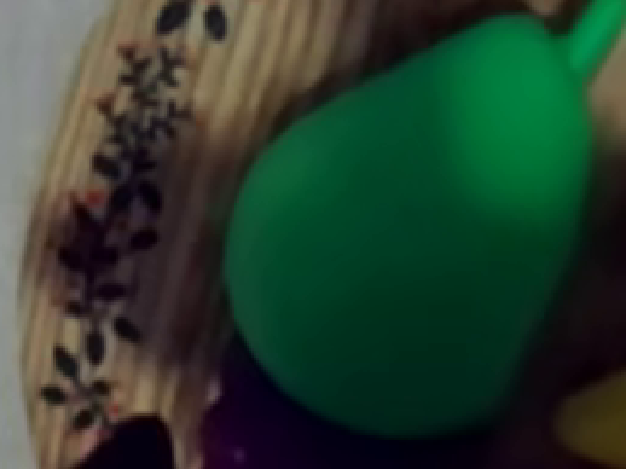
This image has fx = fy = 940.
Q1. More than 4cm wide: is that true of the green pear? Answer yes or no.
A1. Yes

